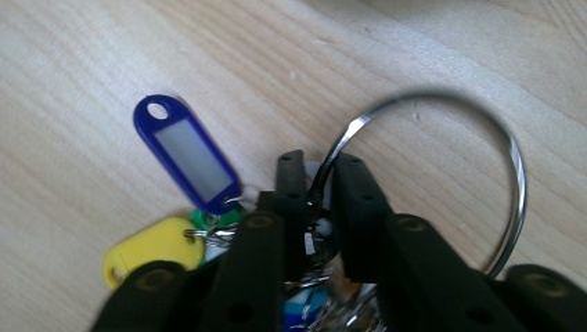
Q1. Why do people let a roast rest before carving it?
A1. Resting helps the meat hold on to its juices when it's sliced.

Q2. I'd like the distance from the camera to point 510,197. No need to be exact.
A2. ~118 mm

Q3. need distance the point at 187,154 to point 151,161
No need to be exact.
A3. ~21 mm

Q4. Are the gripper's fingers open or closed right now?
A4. They look nearly closed, with only a narrow gap between the fingertips.

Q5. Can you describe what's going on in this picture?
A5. A dark gripper reaches in from the bottom of the view over a bunch of colourful tags and metal rings on a pale wood-grain surface. A large shiny metal ring passes by its fingertips, and blue and yellow tags lie to the left. The picture is slightly blurry in places.

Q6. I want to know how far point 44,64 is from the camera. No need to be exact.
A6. ~109 mm

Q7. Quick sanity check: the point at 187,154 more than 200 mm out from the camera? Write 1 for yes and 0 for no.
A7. 0

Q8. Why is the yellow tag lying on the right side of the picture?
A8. The yellow tag is actually on the left side of the picture.

